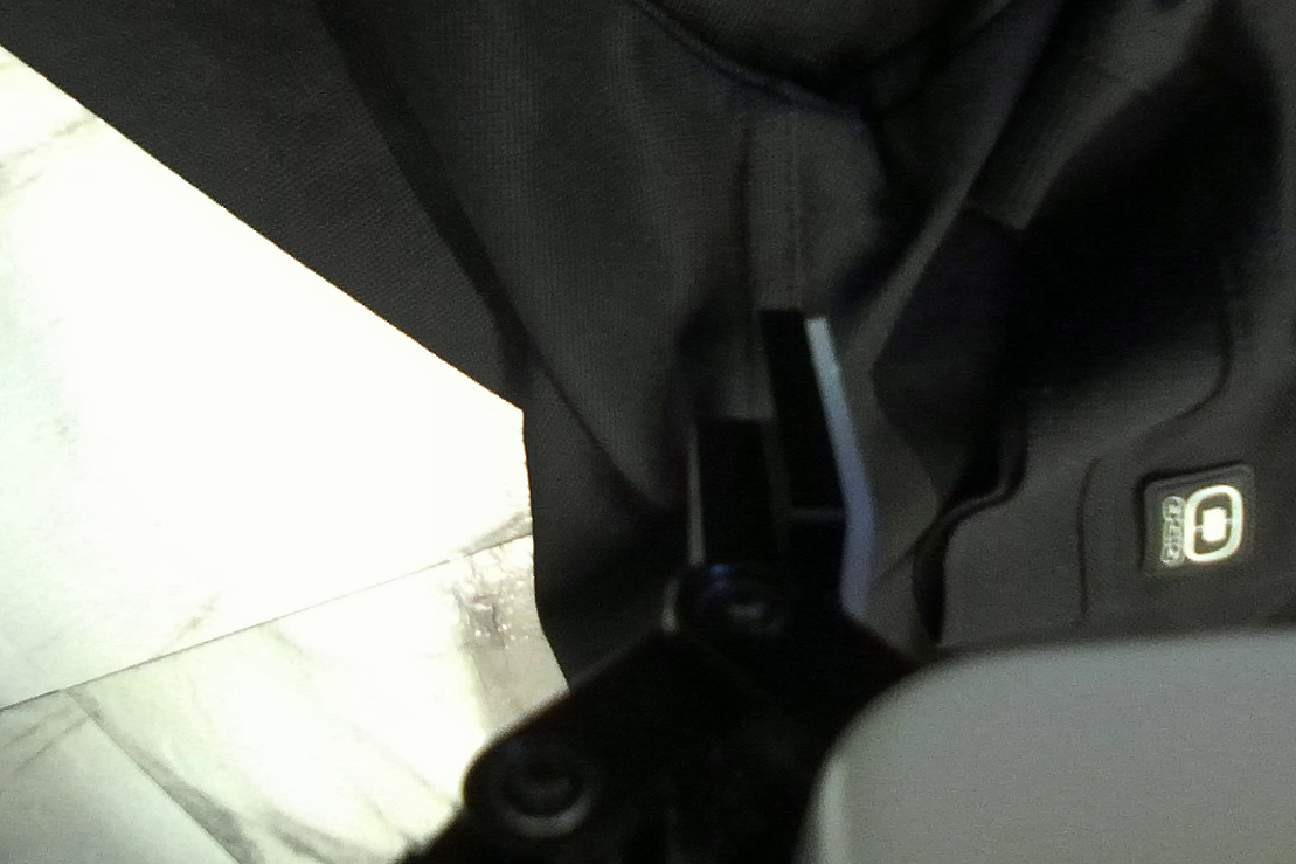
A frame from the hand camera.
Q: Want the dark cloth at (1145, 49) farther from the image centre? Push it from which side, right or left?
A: left
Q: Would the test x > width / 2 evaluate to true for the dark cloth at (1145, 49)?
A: yes
